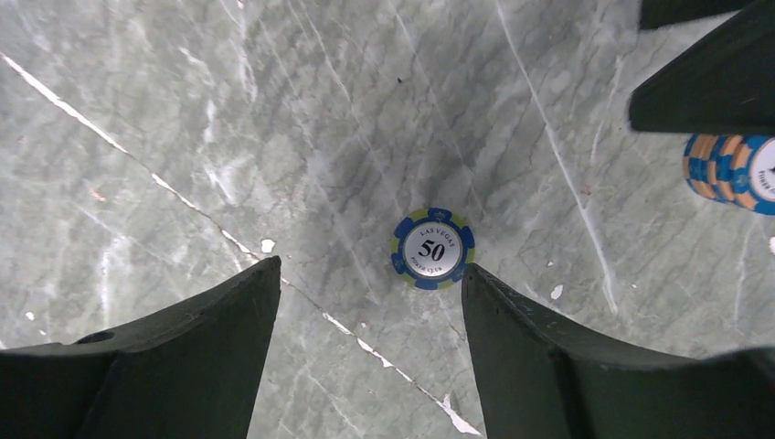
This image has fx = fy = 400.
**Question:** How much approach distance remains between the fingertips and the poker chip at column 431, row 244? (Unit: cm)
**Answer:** About 2.9 cm

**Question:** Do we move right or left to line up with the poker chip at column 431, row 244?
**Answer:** Right

